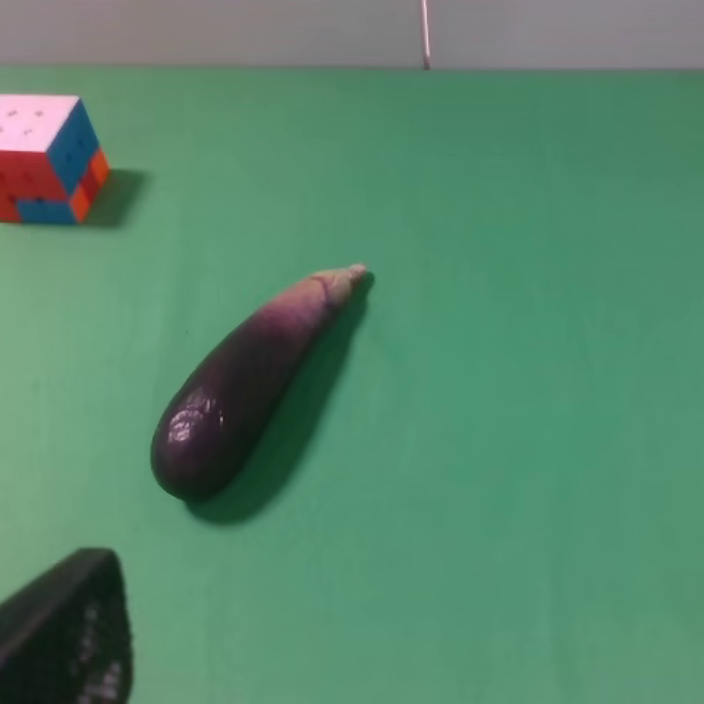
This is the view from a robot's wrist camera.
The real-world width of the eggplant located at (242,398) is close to 41 millimeters.
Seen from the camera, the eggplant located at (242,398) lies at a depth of 411 millimeters.
